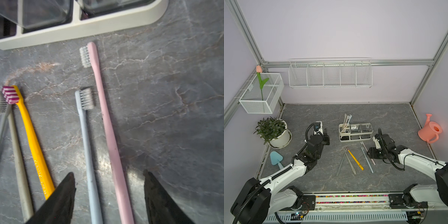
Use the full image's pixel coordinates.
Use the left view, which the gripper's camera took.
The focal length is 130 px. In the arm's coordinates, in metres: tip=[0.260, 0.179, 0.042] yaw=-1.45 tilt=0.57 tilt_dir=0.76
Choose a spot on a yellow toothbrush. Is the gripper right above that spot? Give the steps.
Yellow toothbrush: at (34, 139)
Going straight down, the gripper lands at: (118, 167)
Error right in the image ≈ -0.111 m
Error up in the image ≈ 0.013 m
Image right, in the arm's axes = (cos(yaw), sin(yaw)) = (cos(-1.45), sin(-1.45)) = (0.121, -0.993)
Image up, in the arm's axes = (-sin(yaw), cos(yaw)) = (0.993, 0.121)
Move = error right · image right + error up · image up = -0.111 · (0.121, -0.993) + 0.013 · (0.993, 0.121) = (-0.001, 0.112) m
Goal = tip + move = (0.260, 0.179) + (-0.001, 0.112) = (0.259, 0.291) m
Length of the move = √((-0.001)² + 0.112²) = 0.112 m
Lined up (within 0.02 m)? 0.112 ≥ 0.02, so no
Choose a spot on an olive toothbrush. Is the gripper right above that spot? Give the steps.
Olive toothbrush: at (16, 147)
Going straight down, the gripper lands at: (118, 167)
Error right in the image ≈ -0.146 m
Error up in the image ≈ -0.001 m
Image right, in the arm's axes = (cos(yaw), sin(yaw)) = (cos(-1.45), sin(-1.45)) = (0.121, -0.993)
Image up, in the arm's axes = (-sin(yaw), cos(yaw)) = (0.993, 0.121)
Move = error right · image right + error up · image up = -0.146 · (0.121, -0.993) + (-0.001) · (0.993, 0.121) = (-0.019, 0.145) m
Goal = tip + move = (0.260, 0.179) + (-0.019, 0.145) = (0.241, 0.324) m
Length of the move = √((-0.019)² + 0.145²) = 0.146 m
Lined up (within 0.02 m)? 0.146 ≥ 0.02, so no
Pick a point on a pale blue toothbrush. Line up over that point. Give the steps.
Pale blue toothbrush: at (86, 139)
Going straight down, the gripper lands at: (118, 167)
Error right in the image ≈ -0.036 m
Error up in the image ≈ 0.019 m
Image right, in the arm's axes = (cos(yaw), sin(yaw)) = (cos(-1.45), sin(-1.45)) = (0.121, -0.993)
Image up, in the arm's axes = (-sin(yaw), cos(yaw)) = (0.993, 0.121)
Move = error right · image right + error up · image up = -0.036 · (0.121, -0.993) + 0.019 · (0.993, 0.121) = (0.015, 0.038) m
Goal = tip + move = (0.260, 0.179) + (0.015, 0.038) = (0.275, 0.217) m
Length of the move = √(0.015² + 0.038²) = 0.041 m
Lined up to begin with (within 0.02 m)? 0.041 ≥ 0.02, so no
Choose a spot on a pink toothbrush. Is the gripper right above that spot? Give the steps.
Pink toothbrush: at (109, 124)
Going straight down, the gripper lands at: (118, 167)
Error right in the image ≈ -0.010 m
Error up in the image ≈ 0.036 m
Image right, in the arm's axes = (cos(yaw), sin(yaw)) = (cos(-1.45), sin(-1.45)) = (0.121, -0.993)
Image up, in the arm's axes = (-sin(yaw), cos(yaw)) = (0.993, 0.121)
Move = error right · image right + error up · image up = -0.010 · (0.121, -0.993) + 0.036 · (0.993, 0.121) = (0.035, 0.014) m
Goal = tip + move = (0.260, 0.179) + (0.035, 0.014) = (0.295, 0.193) m
Length of the move = √(0.035² + 0.014²) = 0.038 m
Lined up (within 0.02 m)? 0.038 ≥ 0.02, so no
